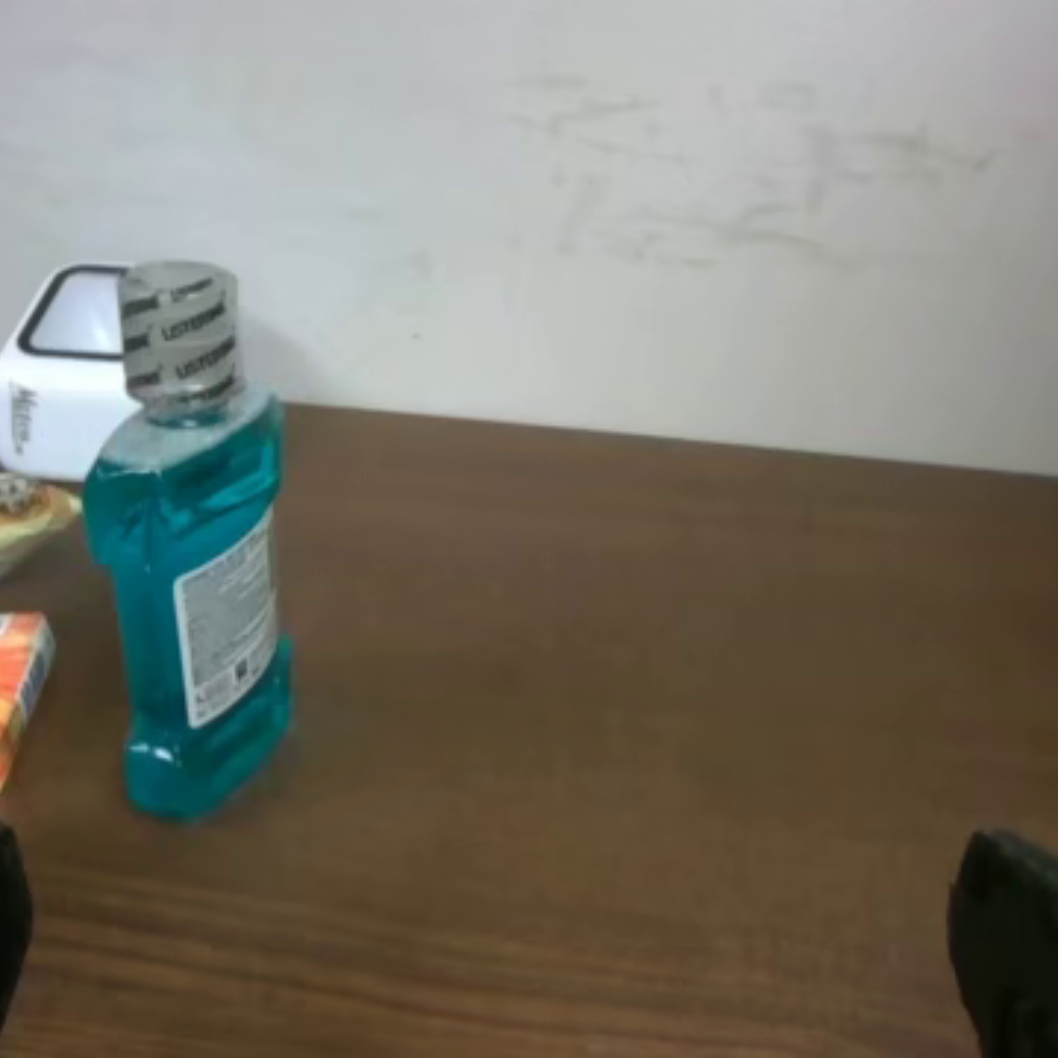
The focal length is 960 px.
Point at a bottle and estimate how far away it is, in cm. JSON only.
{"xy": [183, 480], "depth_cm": 26.2}
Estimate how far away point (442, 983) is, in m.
0.273
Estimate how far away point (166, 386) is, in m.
0.261
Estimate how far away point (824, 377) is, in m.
0.600
